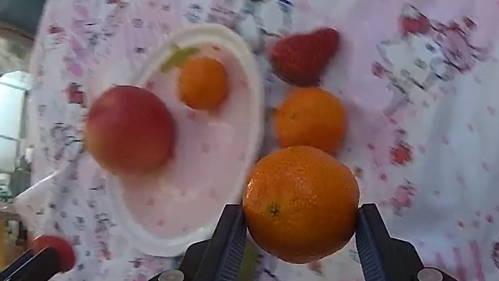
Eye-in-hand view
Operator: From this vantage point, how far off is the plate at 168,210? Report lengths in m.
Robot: 0.272
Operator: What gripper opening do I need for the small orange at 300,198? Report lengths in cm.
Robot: 3.9
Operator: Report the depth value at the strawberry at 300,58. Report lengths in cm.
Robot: 20.9
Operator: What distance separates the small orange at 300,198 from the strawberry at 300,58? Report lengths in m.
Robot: 0.120
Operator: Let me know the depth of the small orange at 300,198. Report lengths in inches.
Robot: 4.3
